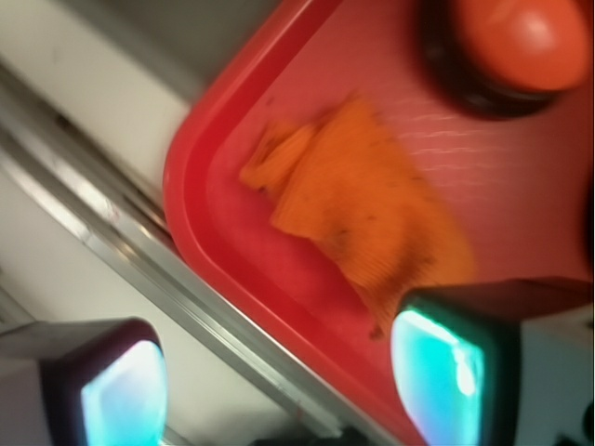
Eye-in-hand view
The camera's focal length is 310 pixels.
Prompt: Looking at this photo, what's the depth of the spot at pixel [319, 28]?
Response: 140 millimeters

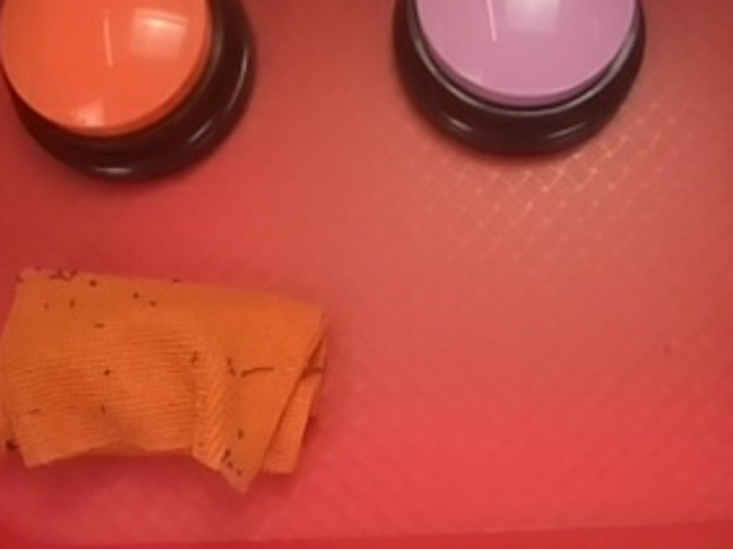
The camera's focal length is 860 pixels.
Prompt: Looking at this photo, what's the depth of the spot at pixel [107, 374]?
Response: 264 millimeters

